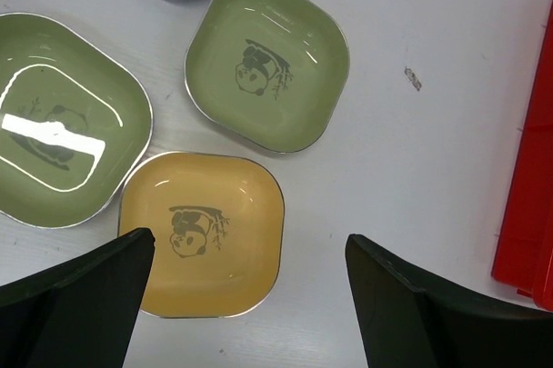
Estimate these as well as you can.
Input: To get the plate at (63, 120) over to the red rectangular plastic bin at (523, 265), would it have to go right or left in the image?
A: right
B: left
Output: A
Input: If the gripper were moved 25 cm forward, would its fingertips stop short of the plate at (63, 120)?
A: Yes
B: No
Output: B
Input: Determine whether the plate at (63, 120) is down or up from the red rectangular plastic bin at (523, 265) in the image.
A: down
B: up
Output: B
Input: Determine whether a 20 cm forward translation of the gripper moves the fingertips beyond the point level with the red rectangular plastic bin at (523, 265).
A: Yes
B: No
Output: A
